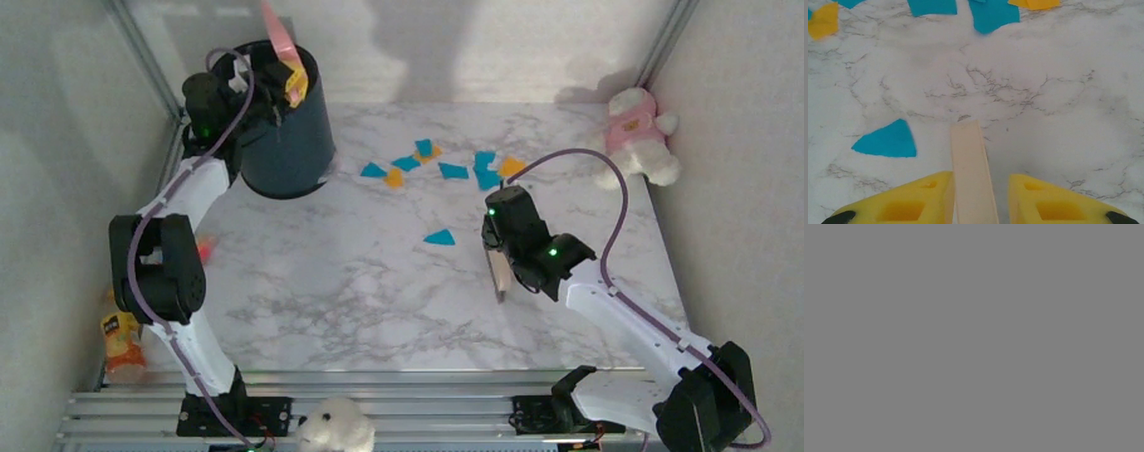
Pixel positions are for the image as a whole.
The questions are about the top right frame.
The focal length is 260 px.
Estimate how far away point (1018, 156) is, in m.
0.26
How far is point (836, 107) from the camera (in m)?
0.29
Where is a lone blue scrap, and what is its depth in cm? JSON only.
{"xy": [888, 140], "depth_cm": 27.5}
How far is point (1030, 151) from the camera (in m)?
0.27
